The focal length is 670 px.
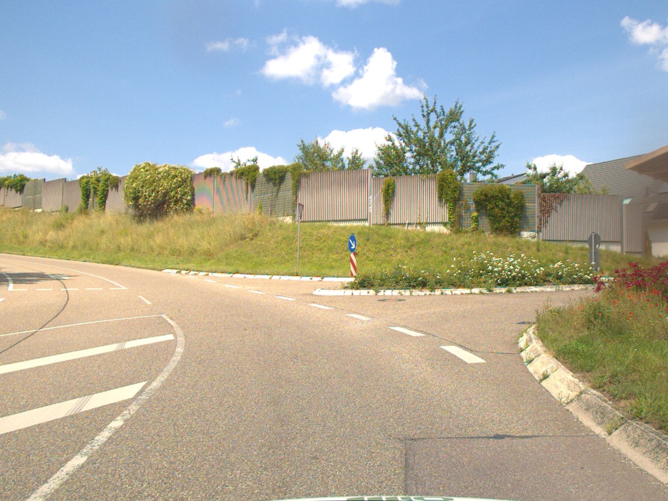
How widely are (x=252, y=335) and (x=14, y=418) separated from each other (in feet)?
20.0

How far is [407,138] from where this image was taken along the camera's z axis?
4560 cm

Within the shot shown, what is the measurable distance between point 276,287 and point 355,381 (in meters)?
18.1

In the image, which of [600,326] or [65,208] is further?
[65,208]

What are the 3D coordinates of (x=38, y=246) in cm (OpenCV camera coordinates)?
(-2672, -38, 6227)

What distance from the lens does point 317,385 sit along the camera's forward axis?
297 inches

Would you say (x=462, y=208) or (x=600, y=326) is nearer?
(x=600, y=326)

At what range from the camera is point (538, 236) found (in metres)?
38.4

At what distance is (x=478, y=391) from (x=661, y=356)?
2.11 metres

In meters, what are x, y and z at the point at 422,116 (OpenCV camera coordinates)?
(5.91, -8.55, 44.76)

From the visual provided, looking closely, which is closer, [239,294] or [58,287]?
[239,294]

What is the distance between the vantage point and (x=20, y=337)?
12.1 m

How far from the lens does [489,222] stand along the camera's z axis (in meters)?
38.2

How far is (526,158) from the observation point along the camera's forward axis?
4623 cm

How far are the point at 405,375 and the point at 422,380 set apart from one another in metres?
0.39

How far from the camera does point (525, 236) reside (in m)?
38.2

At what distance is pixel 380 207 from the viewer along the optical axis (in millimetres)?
40004

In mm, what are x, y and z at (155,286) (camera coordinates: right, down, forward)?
(-6720, 1296, 25803)

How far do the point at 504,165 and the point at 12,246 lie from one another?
156 feet

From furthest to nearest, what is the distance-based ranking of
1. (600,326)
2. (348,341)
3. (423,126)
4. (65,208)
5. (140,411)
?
(65,208)
(423,126)
(348,341)
(600,326)
(140,411)

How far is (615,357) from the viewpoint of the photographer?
7.19m

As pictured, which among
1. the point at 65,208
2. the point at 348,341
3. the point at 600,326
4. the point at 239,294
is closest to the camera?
the point at 600,326

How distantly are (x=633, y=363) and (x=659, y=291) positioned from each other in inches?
246
